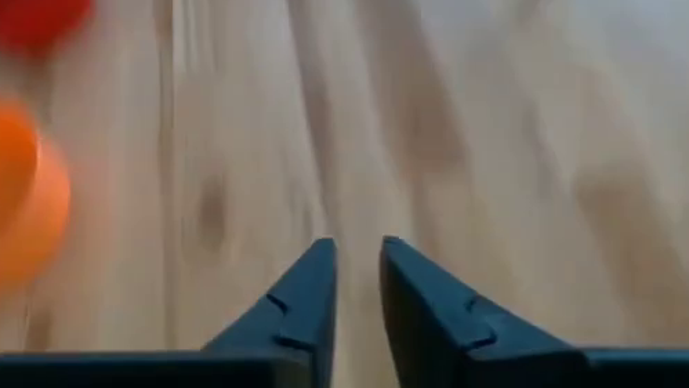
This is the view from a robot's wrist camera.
Query: Quick check: how far is the surface at (530, 26) from the surface at (211, 191)?
Result: 22.4 centimetres
Query: Quick check: how far is the surface at (31, 232) from the surface at (423, 203)?
Result: 21.6 centimetres
Query: Quick check: how far is the surface at (421, 108) from the surface at (39, 280)?
Result: 25.0 centimetres
Query: which of the surface at (530, 26) and the surface at (31, 232) does the camera see from farther away
Result: The surface at (530, 26)
Query: Estimate the distance from the camera to the surface at (39, 280).
Result: 25.6 centimetres
Query: Report the depth value at the surface at (272, 192).
Result: 26.1 centimetres
Query: Check: the surface at (211, 191) nearer than 20 centimetres to camera?
Result: No
Query: camera to the surface at (423, 203) distance pls
Result: 24.8 centimetres
